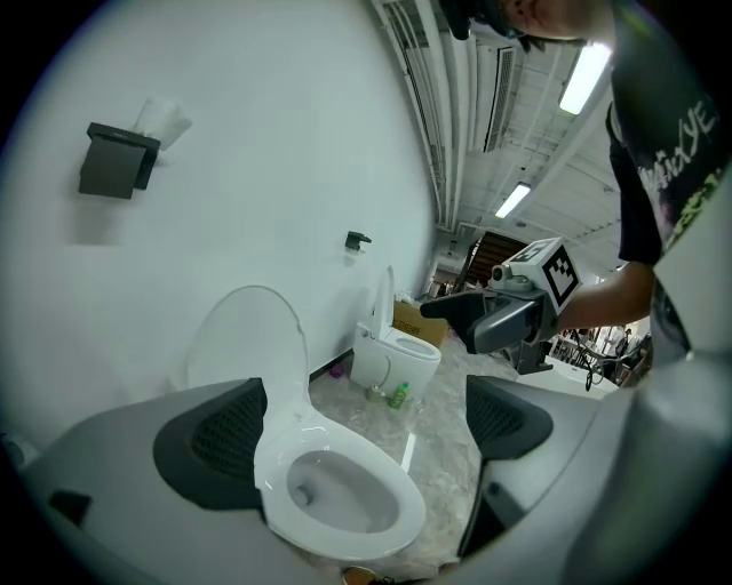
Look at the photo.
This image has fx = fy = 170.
more distant of pixel column 334, row 137 / pixel column 270, row 170: Pixel column 334, row 137.
sensor-to-pixel column 292, row 302 distance: 0.8 m.
measured depth of pixel column 353, row 294: 1.4 m.
pixel column 517, row 197 depth from viewpoint: 1.9 m.
